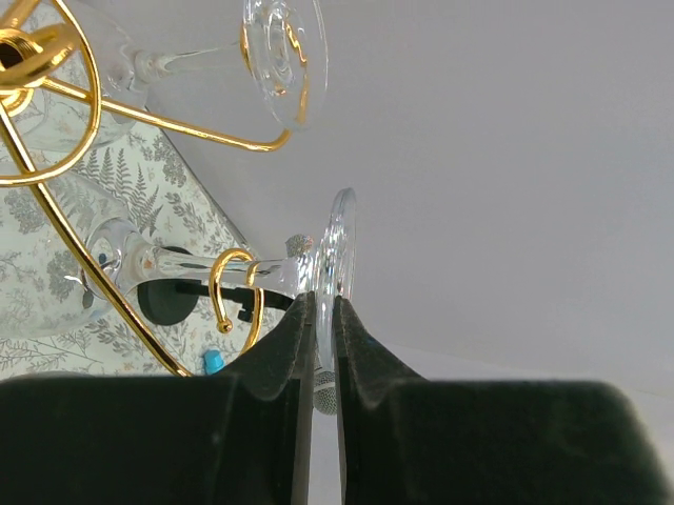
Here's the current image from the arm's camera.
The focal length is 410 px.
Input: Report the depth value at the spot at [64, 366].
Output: Measured from the camera, the spot at [64, 366] is 18.1 inches away.
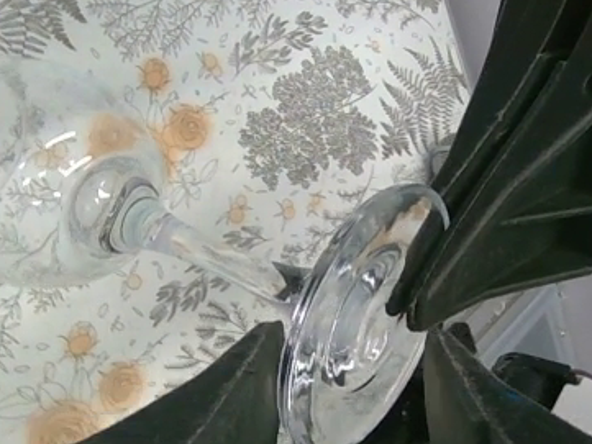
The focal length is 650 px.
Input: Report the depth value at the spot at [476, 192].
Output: Measured from the camera, the spot at [476, 192] is 6.8 inches away.
